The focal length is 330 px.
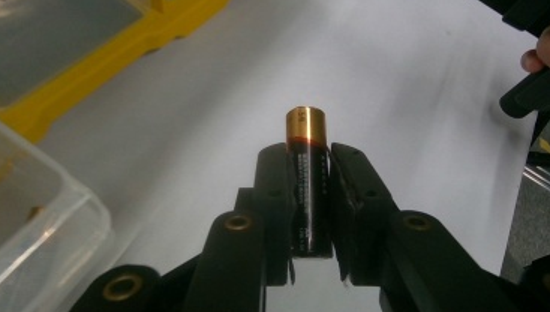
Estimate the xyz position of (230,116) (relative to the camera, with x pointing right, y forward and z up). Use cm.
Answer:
(-3.1, 22.6, 2.8)

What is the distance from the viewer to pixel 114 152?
19.6 centimetres

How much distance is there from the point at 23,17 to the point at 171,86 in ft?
0.340

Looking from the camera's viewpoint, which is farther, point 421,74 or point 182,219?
point 421,74

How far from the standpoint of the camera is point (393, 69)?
0.926 feet

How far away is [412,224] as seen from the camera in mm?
70

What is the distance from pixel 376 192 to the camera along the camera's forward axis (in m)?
0.076

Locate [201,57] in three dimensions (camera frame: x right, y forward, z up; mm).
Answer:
(-54, 240, 73)

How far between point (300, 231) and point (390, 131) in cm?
19.0

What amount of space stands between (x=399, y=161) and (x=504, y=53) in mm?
199

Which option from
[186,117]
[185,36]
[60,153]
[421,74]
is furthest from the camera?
[421,74]

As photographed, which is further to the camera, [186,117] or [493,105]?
[493,105]

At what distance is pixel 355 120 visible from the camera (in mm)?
250

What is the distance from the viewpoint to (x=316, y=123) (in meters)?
0.094

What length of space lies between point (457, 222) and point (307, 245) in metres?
0.194

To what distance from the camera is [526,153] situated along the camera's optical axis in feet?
0.915

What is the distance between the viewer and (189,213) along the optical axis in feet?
0.633

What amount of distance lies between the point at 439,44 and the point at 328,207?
0.290m

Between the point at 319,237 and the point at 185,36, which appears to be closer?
the point at 319,237

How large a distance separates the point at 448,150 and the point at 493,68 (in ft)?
0.408

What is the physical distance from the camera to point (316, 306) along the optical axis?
0.189 metres

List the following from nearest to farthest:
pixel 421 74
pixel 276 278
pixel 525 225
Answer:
pixel 276 278
pixel 421 74
pixel 525 225

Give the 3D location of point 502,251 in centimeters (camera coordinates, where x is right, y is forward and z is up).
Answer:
(16.4, 23.3, -6.9)
